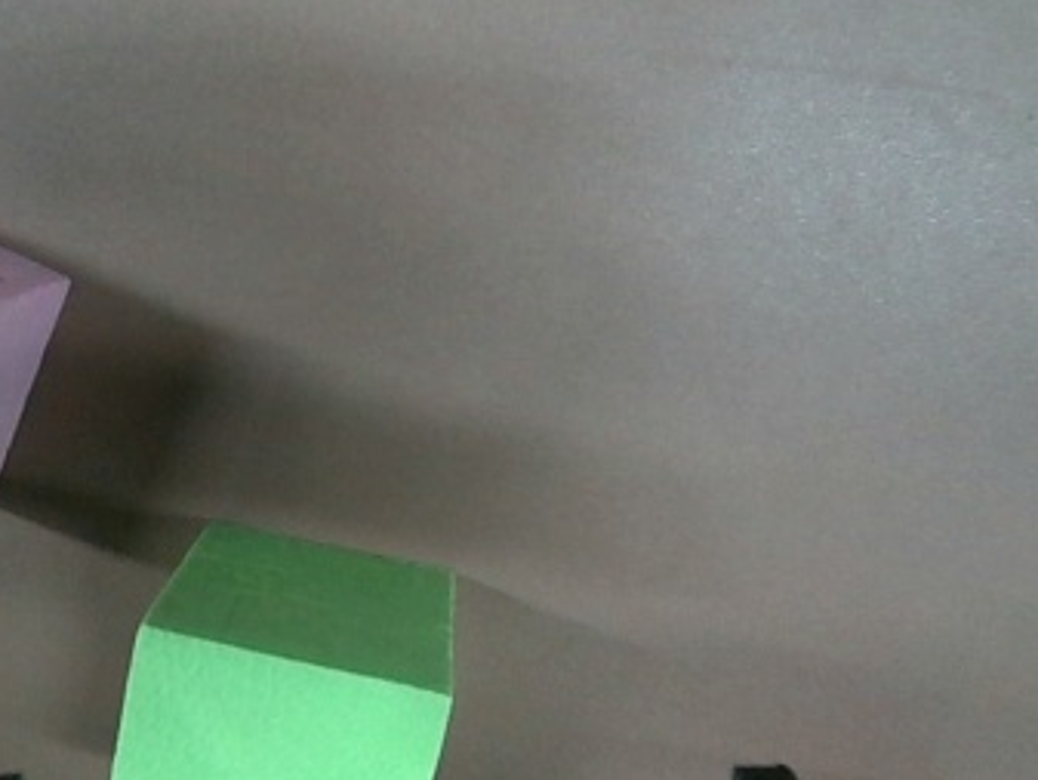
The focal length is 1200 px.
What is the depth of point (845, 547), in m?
0.272
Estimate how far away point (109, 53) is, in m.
0.262
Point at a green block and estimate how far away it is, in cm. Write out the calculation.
Pixel: (287, 682)
Endpoints: (128, 703), (432, 773)
Apparent size = √((432 − 128)² + (773 − 703)²) = 312 px
Actual size ≈ 5.9 cm
Depth = focal length × actual size ÷ apparent size = 1200 × 5.9 ÷ 312 = 22.7 cm
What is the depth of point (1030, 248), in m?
0.258
